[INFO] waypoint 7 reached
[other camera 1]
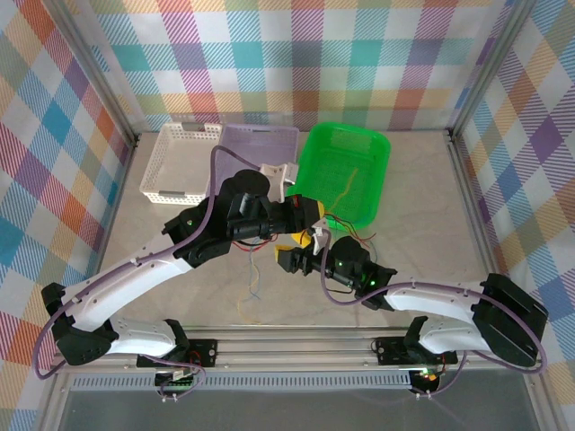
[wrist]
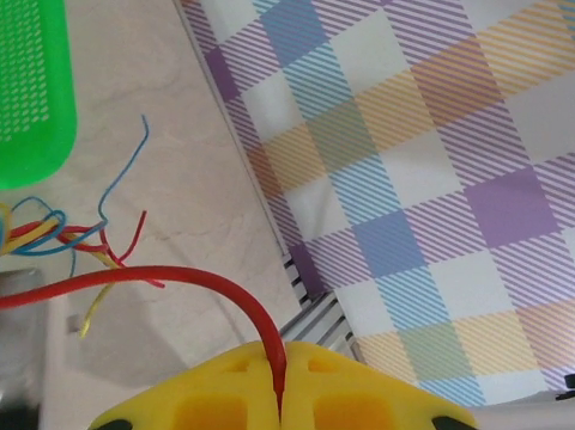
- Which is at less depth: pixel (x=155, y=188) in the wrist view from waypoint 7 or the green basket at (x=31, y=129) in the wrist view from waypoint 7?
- the green basket at (x=31, y=129) in the wrist view from waypoint 7
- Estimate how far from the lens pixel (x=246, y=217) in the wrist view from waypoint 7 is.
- about 65.5 centimetres
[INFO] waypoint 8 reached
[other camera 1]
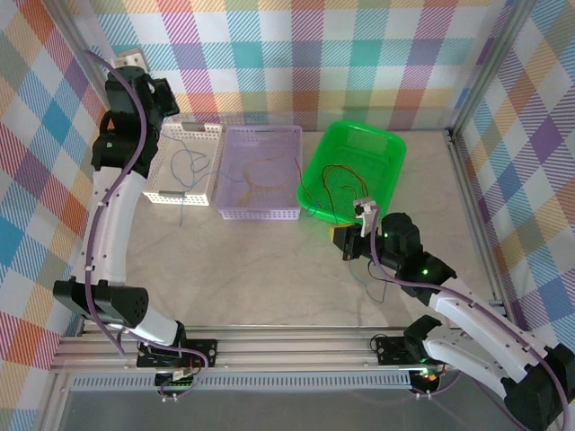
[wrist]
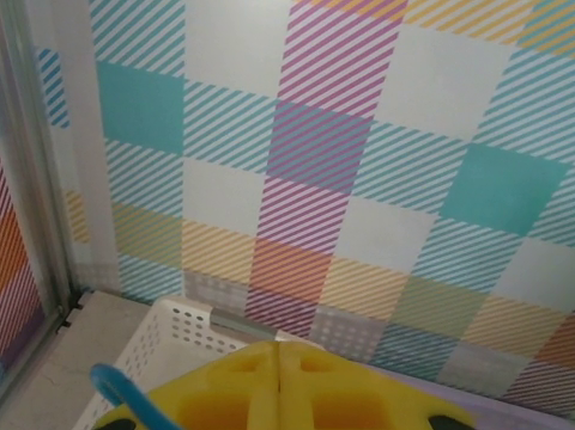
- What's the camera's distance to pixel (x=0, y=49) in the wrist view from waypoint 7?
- about 40.6 centimetres
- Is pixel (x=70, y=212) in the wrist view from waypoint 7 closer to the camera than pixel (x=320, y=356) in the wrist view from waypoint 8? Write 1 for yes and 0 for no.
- 0
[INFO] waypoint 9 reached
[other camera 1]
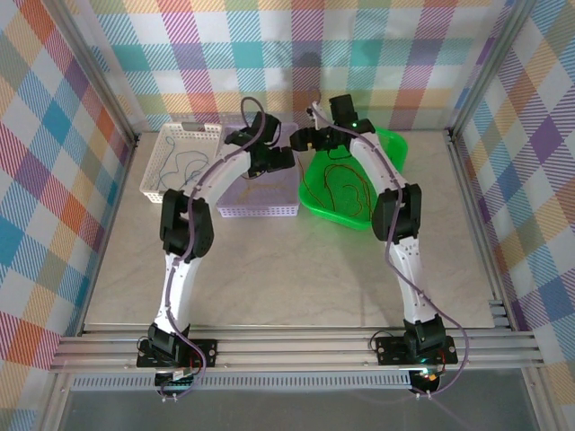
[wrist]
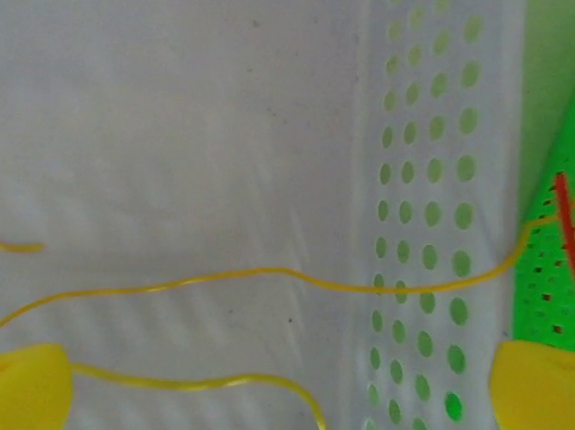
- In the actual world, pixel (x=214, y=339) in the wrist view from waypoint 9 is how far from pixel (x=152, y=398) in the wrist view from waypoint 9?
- about 3.2 centimetres
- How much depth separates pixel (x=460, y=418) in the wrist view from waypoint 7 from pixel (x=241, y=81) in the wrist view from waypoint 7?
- about 68.2 centimetres
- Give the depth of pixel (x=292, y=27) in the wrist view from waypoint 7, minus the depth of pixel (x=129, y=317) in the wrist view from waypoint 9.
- 49.8 centimetres
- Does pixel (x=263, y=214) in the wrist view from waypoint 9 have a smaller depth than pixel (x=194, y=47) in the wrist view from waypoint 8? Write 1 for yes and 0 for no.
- 1
